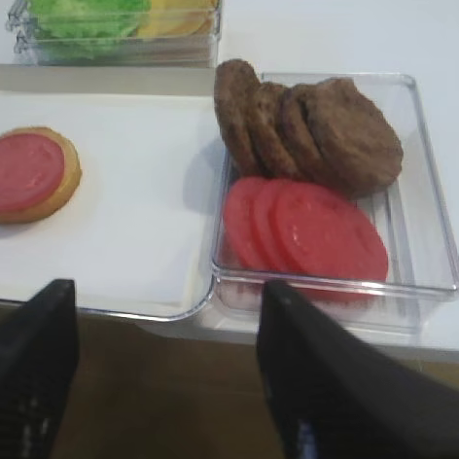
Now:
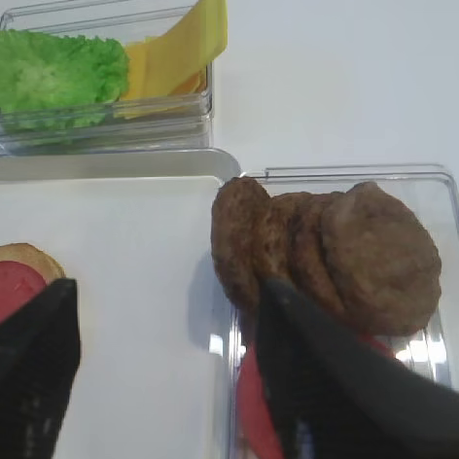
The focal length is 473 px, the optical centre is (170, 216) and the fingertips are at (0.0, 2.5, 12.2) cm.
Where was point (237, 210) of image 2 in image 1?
[237, 71]
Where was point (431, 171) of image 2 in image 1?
[396, 74]
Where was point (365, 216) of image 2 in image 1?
[342, 97]
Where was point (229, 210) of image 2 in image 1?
[231, 68]
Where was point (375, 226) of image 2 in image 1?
[350, 107]
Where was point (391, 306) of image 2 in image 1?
[359, 157]
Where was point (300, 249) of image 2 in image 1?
[286, 110]
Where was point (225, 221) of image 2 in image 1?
[227, 73]
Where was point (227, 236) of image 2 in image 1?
[227, 84]
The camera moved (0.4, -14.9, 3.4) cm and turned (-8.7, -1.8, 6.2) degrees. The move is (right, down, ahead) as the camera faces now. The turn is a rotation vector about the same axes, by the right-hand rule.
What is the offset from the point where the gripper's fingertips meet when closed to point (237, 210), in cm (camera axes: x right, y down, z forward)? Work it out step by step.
In image 1: (237, 71)
Lens distortion: small
With the camera's turn undone = (237, 71) rotated by (8.7, 1.8, -6.2) degrees = (236, -21)
Shift in y = -21 - 210 = -231 px
Pixels from centre = -21 - 216 = -237 px
Depth = (focal length * move down - pixels from centre * move ahead) / shift = (473 * (-14.9) - (-237) * 3.4) / (-231) = (-7047.7 - (-805.8)) / (-231) = -6241.9 / (-231) = 27.0 cm
Right of the camera = (x - centre x) * depth / focal length = (237 - 170) * 27.0 / 473 = 3.8 cm
Down from the camera = (y - centre y) * depth / focal length = (210 - 216) * 27.0 / 473 = -0.3 cm
Offset = (right, down, depth) - fingertips = (3.8, -0.3, 27.0) - (0.0, 2.5, 12.2) = (3.8, -2.8, 14.8) cm
Would the fingertips close on that exact spot? no
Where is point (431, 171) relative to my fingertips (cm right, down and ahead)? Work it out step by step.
In image 1: (396, 74)
Lens distortion: small
With the camera's turn undone = (396, 74) rotated by (8.7, 1.8, -6.2) degrees = (408, -39)
Shift in y = -39 - 171 = -210 px
Pixels from centre = -39 - 216 = -255 px
Depth = (focal length * move down - pixels from centre * move ahead) / shift = (473 * (-14.9) - (-255) * 3.4) / (-210) = (-7047.7 - (-867)) / (-210) = -6180.7 / (-210) = 29.4 cm
Right of the camera ~ 16.0 cm
Down from the camera ~ -2.8 cm
Offset = (right, down, depth) - fingertips = (16.0, -2.8, 29.4) - (0.0, 2.5, 12.2) = (16.0, -5.3, 17.2) cm
Would the fingertips close on that exact spot? no
